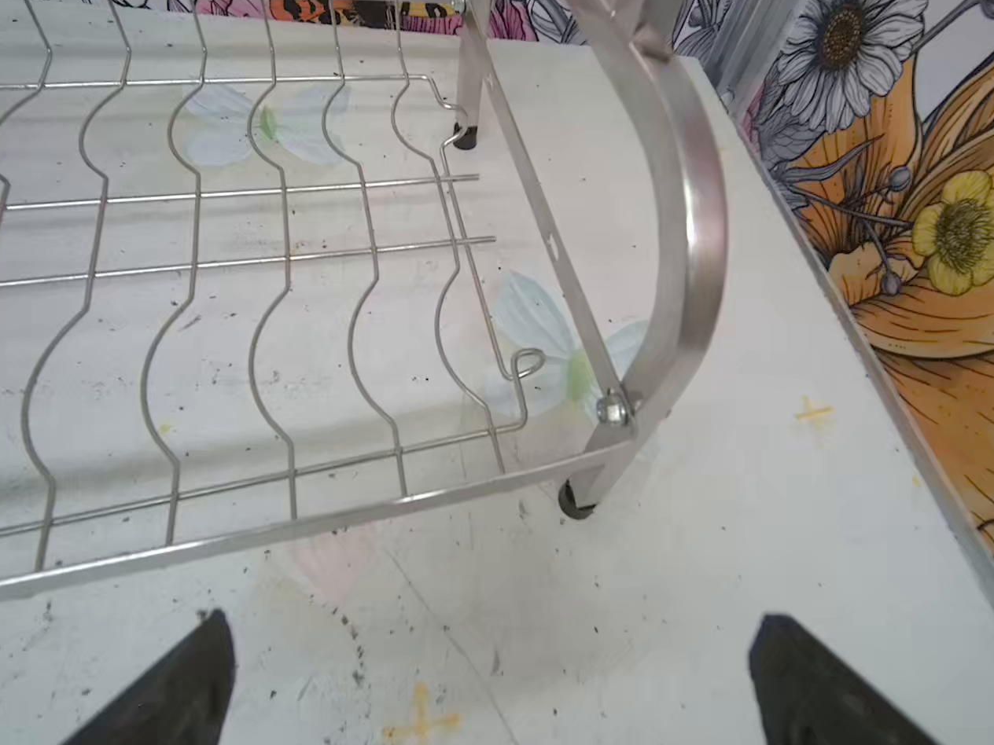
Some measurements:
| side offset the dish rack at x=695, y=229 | 5 cm right |
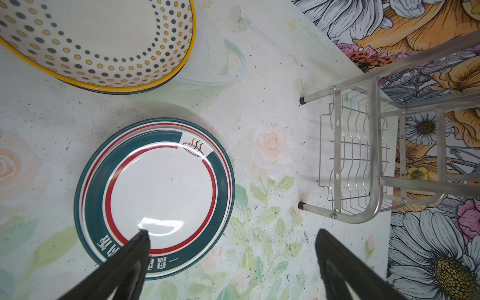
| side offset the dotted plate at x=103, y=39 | 16 cm left |
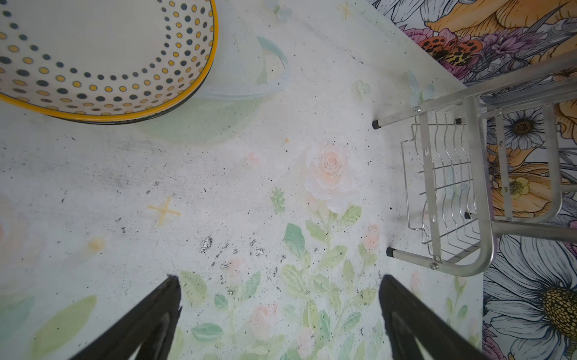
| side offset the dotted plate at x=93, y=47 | 17 cm left |
